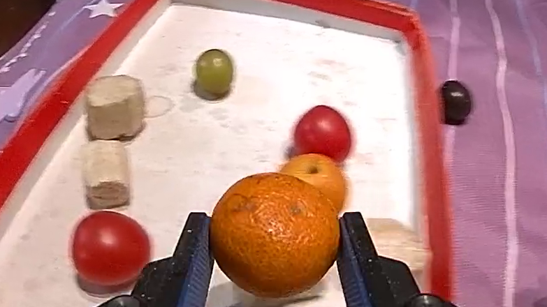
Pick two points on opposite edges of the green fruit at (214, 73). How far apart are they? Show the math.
Actual size ≈ 2.8 cm
Edge pixels: (214, 49), (214, 96)
Size in pixels = 96 − 49 = 47 px
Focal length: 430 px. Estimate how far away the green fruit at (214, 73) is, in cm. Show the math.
Distance from the camera = focal length × actual size ÷ size in pixels = 430 × 2.8 ÷ 47 = 25.6 cm
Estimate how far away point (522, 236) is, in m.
0.199
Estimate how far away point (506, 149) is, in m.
0.249
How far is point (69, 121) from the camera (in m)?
0.224
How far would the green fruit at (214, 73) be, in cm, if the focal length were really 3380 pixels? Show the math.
Distance from the camera = focal length × actual size ÷ size in pixels = 3380 × 2.8 ÷ 47 = 201.4 cm
